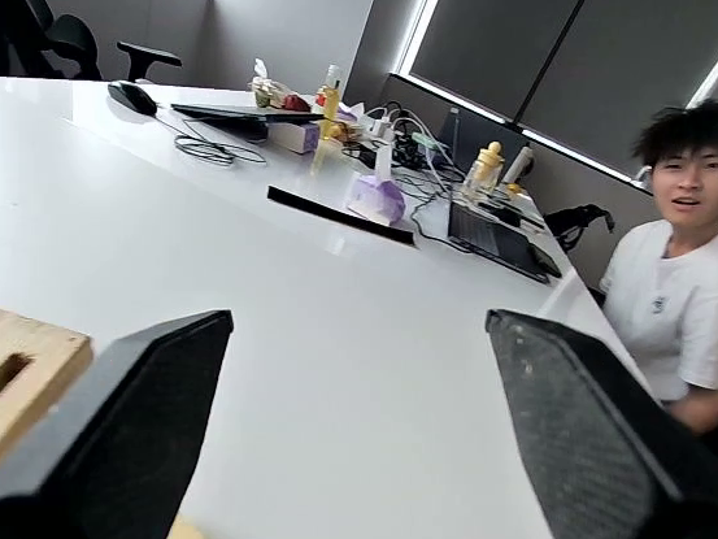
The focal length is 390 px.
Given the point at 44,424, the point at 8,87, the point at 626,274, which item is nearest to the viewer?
the point at 44,424

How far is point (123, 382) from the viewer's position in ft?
0.206

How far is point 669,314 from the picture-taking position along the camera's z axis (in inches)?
30.29

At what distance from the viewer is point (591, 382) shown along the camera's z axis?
2.36 inches

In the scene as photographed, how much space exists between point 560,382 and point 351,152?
1074mm

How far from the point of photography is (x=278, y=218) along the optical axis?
579 mm

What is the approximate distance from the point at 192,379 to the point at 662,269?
3.257ft

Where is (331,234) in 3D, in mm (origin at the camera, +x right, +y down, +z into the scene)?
(-41, -52, 601)

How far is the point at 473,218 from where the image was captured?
93.7 cm

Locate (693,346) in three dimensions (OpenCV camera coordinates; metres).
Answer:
(0.637, 0.145, 0.718)

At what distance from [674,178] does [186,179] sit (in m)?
0.905

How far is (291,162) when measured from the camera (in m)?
0.823

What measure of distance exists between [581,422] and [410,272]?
1.723ft

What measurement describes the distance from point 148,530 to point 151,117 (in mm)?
821

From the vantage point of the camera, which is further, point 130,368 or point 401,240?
point 401,240

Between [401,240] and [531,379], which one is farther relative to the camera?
[401,240]

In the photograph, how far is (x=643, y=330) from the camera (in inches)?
31.75

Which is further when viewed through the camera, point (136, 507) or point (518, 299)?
point (518, 299)

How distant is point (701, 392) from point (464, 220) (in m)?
0.568

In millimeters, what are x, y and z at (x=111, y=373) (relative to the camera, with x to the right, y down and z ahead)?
(-40, 17, 65)

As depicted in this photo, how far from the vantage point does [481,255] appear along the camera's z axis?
0.780 metres

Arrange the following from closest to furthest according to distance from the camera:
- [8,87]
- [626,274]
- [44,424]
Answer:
[44,424]
[8,87]
[626,274]

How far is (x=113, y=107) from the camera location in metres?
0.719
